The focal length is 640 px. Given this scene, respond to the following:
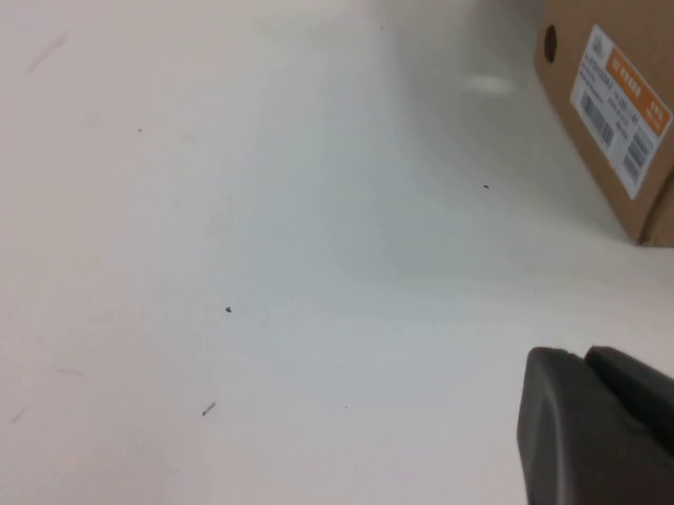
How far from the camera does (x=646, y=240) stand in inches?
13.08

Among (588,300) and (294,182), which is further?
(294,182)

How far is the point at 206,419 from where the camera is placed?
24.0 cm

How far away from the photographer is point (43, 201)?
1.076 ft

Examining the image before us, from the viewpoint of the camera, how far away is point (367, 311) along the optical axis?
0.287m

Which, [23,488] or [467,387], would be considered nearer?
[23,488]

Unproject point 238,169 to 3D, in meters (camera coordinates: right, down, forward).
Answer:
(-0.053, -0.055, 0.360)

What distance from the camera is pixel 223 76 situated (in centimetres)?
44.0

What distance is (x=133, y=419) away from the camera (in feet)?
0.781

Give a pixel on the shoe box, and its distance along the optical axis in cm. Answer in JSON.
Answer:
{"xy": [621, 158], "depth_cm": 34.3}

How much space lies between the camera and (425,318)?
0.286 m

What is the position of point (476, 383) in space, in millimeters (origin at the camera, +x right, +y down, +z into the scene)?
(59, 48, 262)

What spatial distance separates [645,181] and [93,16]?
0.407 metres

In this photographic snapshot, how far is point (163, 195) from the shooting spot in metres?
0.338

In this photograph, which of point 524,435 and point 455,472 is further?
point 455,472

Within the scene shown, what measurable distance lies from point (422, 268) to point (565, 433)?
232mm

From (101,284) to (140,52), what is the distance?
235 millimetres
